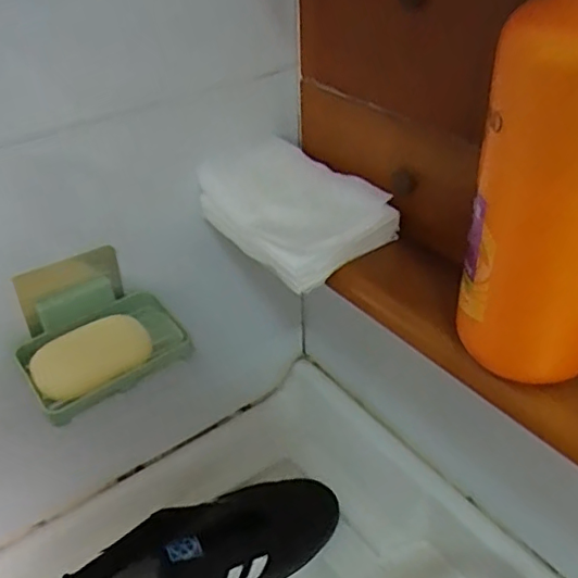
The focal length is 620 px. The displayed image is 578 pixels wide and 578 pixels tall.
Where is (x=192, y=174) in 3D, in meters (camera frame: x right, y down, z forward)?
(-0.087, -0.104, 0.557)

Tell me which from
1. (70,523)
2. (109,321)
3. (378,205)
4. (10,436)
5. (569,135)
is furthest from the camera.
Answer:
(70,523)

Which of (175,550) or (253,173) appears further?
(175,550)

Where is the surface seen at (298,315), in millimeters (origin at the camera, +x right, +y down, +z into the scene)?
(11, 32, 750)

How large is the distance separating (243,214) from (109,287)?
0.137 m

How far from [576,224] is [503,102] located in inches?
2.62

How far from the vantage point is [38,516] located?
650mm

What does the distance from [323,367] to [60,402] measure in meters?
0.355

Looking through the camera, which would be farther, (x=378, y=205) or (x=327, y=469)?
(x=327, y=469)

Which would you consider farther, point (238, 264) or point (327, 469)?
point (327, 469)

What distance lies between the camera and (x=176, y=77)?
0.508 meters

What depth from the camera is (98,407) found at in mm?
641

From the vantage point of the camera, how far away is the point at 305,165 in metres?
0.533

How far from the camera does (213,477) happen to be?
72.7 cm

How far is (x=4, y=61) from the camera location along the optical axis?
42.1 centimetres

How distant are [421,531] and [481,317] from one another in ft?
1.284

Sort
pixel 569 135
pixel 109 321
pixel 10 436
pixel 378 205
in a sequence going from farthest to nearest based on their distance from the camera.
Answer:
1. pixel 10 436
2. pixel 109 321
3. pixel 378 205
4. pixel 569 135

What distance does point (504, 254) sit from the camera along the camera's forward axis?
319 mm

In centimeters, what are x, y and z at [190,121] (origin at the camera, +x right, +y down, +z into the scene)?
(-8.8, -15.0, 55.0)

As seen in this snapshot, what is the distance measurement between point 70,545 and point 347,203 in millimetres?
476

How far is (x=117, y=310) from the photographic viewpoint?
0.554 meters

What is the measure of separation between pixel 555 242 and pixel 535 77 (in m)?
0.079

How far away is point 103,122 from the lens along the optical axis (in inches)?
20.09
